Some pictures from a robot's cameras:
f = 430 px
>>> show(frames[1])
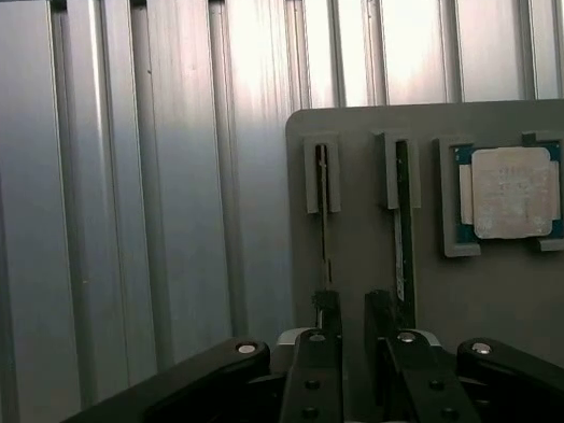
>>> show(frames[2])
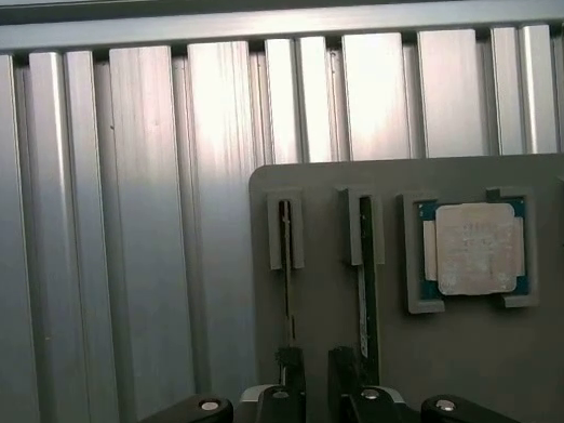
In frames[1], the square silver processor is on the right.
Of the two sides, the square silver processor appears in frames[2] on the right.
